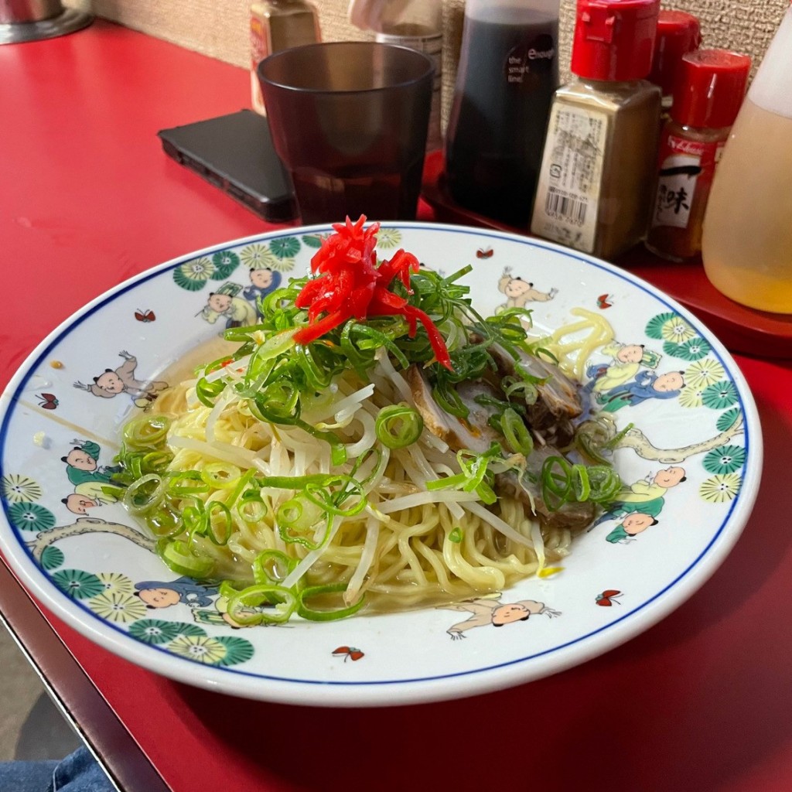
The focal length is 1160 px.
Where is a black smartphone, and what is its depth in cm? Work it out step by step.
Pixel: (236, 161)
Edges: (162, 129), (296, 203)
Apparent size = √((296 - 162)² + (203 - 129)²) = 153 px
Physical size ≈ 8.1 cm
Depth = focal length × physical size / apparent size = 1160 × 8.1 / 153 = 61.4 cm
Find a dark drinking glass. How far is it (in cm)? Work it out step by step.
Pixel: (350, 127)
Edges: (323, 42), (378, 219)
Apparent size = √((378 - 323)² + (219 - 42)²) = 185 px
Physical size ≈ 8.3 cm
Depth = focal length × physical size / apparent size = 1160 × 8.3 / 185 = 52.0 cm
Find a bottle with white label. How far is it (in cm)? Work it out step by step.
Pixel: (694, 147)
Edges: (665, 257), (719, 51)
Apparent size = √((719 - 665)² + (257 - 51)²) = 213 px
Physical size ≈ 8.8 cm
Depth = focal length × physical size / apparent size = 1160 × 8.8 / 213 = 47.9 cm
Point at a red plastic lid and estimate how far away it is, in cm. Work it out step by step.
Pixel: (672, 46)
Edges: (663, 95), (684, 11)
Apparent size = √((684 - 663)² + (95 - 11)²) = 87 px
Physical size ≈ 3.6 cm
Depth = focal length × physical size / apparent size = 1160 × 3.6 / 87 = 48.0 cm
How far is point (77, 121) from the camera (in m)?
0.726
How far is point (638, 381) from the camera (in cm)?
43.3
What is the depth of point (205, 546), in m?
0.389
